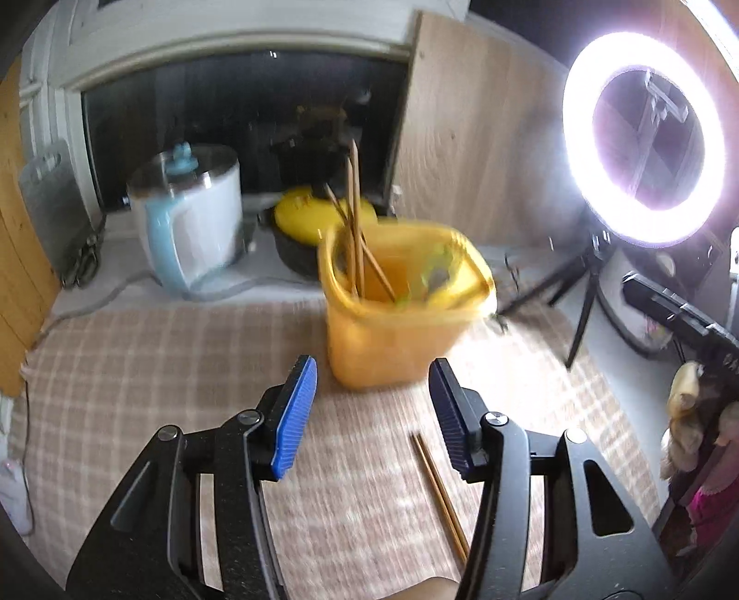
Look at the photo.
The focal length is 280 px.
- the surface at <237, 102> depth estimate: 37 cm
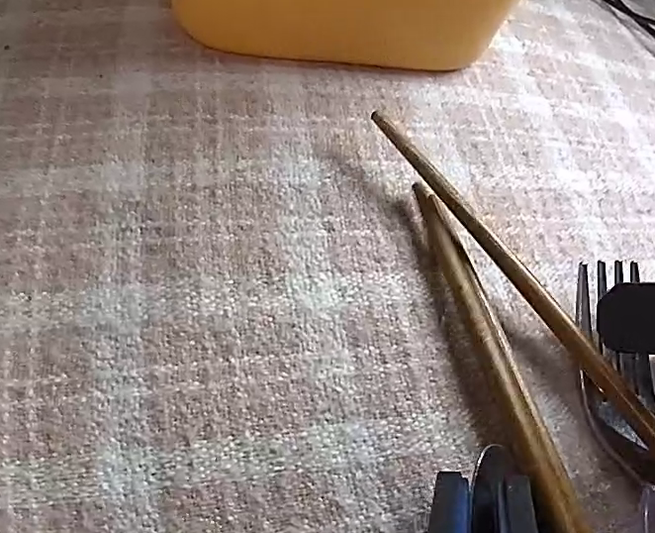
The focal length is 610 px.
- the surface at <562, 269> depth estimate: 17 cm
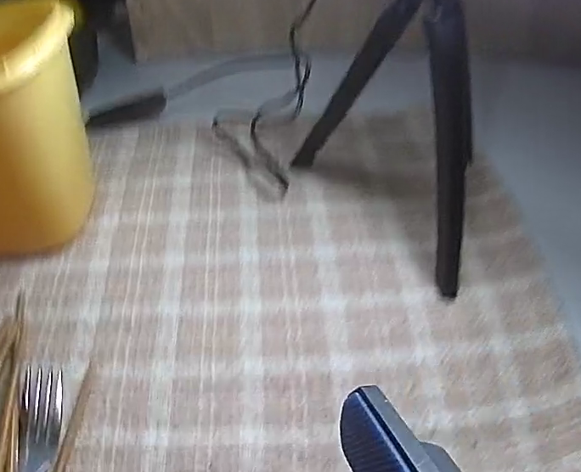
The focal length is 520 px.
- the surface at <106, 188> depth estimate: 37 cm
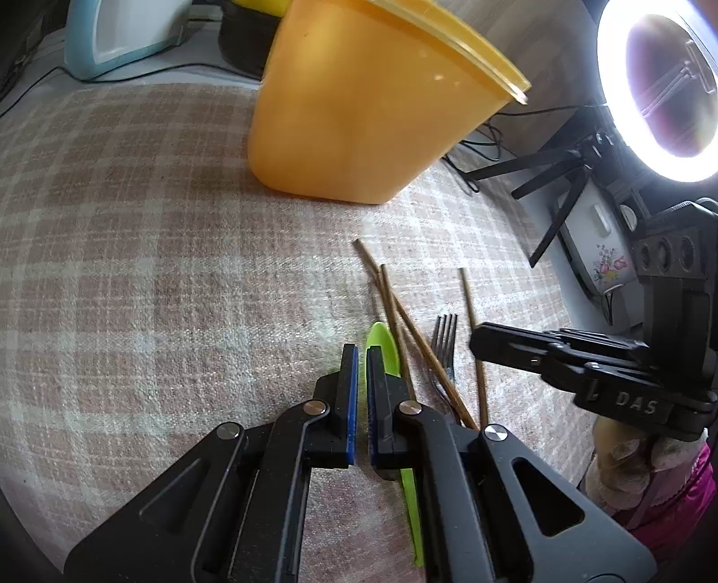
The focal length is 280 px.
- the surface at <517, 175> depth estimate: 47 cm
